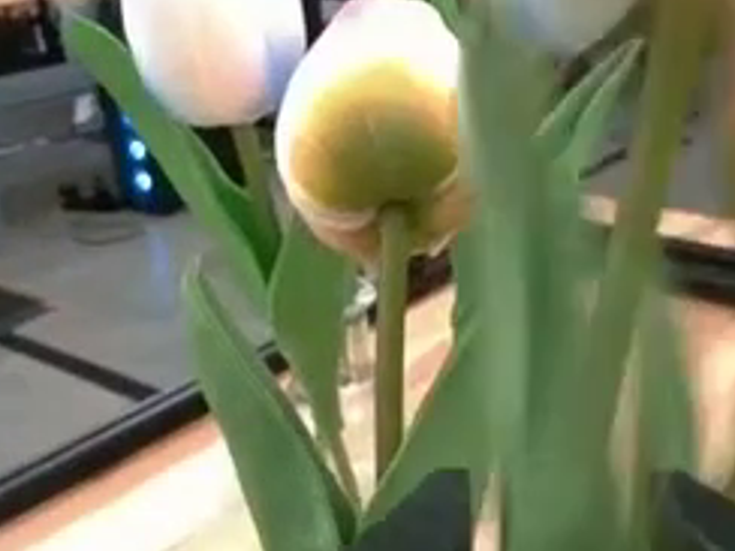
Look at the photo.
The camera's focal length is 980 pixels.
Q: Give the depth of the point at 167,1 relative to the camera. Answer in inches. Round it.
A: about 7in
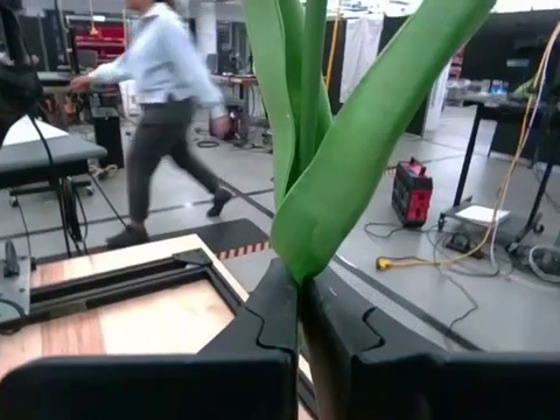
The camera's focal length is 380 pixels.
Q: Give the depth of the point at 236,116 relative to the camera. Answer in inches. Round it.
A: about 214in
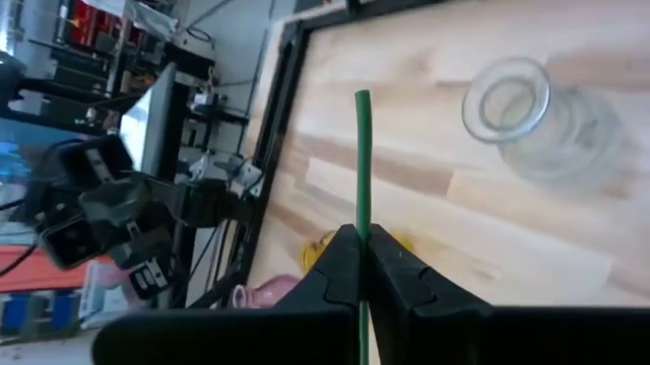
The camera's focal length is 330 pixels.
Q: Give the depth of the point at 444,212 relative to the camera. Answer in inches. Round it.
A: about 14in
